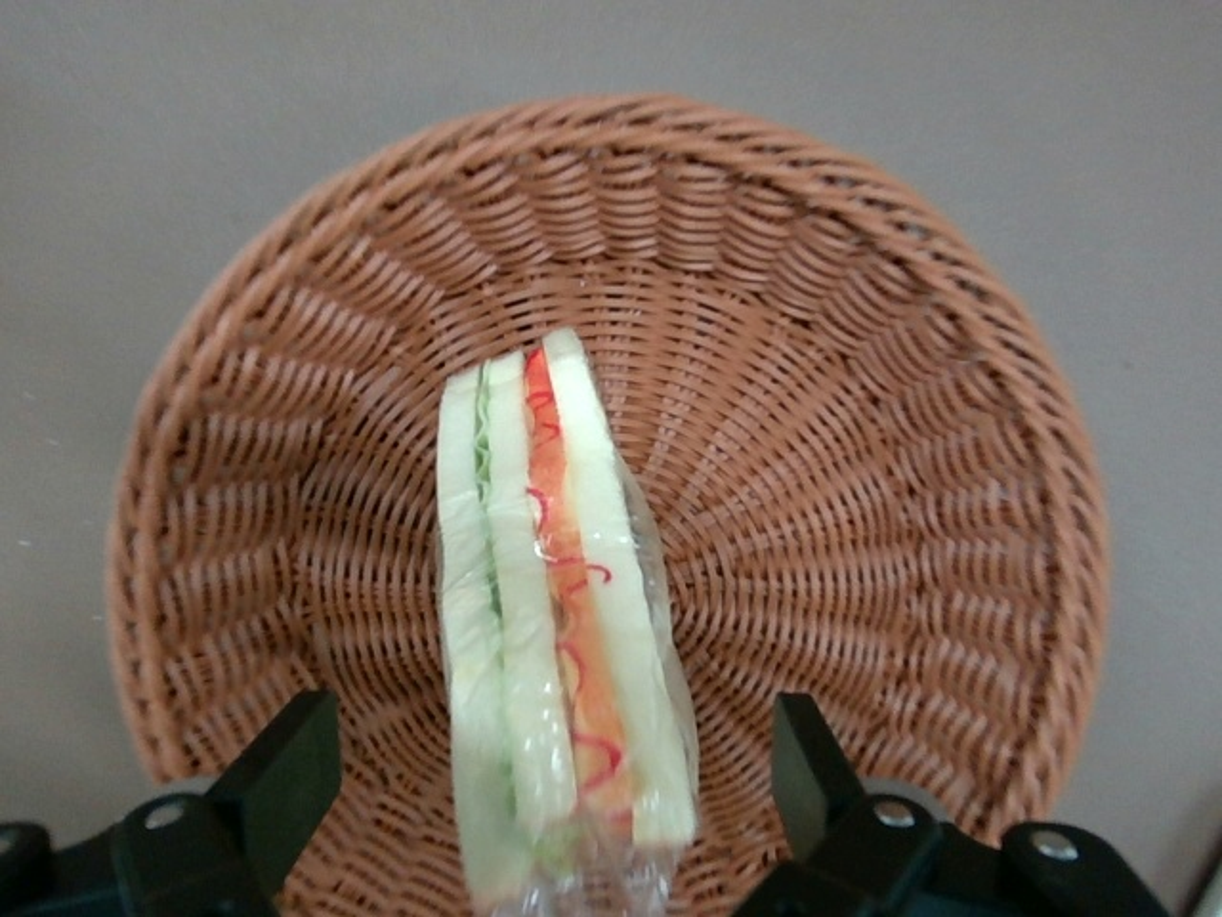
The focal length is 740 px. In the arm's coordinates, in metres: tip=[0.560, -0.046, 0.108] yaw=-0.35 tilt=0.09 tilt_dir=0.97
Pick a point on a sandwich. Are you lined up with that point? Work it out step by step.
Sandwich: at (562, 631)
Where the gripper would land: (561, 705)
Gap right in the image ~ 0.001 m
Gap up in the image ~ 0.015 m
Image right, in the arm's axes = (cos(yaw), sin(yaw)) = (cos(-0.35), sin(-0.35)) = (0.939, -0.343)
Image up, in the arm's axes = (-sin(yaw), cos(yaw)) = (0.343, 0.939)
Move = gap right * image right + gap up * image up = 0.001 * (0.939, -0.343) + 0.015 * (0.343, 0.939) = (0.006, 0.014) m
Target = tip + move = (0.560, -0.046) + (0.006, 0.014) = (0.566, -0.032) m
Distance to move = sqrt(0.006**2 + 0.014**2) = 0.015 m
Lined up (within 0.02 m)? 0.015 < 0.02, so yes
